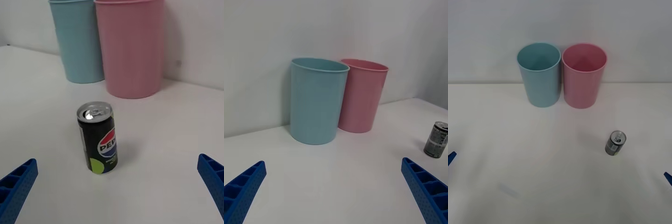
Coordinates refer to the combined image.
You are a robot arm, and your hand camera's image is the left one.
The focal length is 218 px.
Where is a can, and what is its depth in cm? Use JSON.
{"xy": [99, 138], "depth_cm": 30.3}
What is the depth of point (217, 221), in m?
0.263
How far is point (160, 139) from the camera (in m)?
0.400
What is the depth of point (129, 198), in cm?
29.9
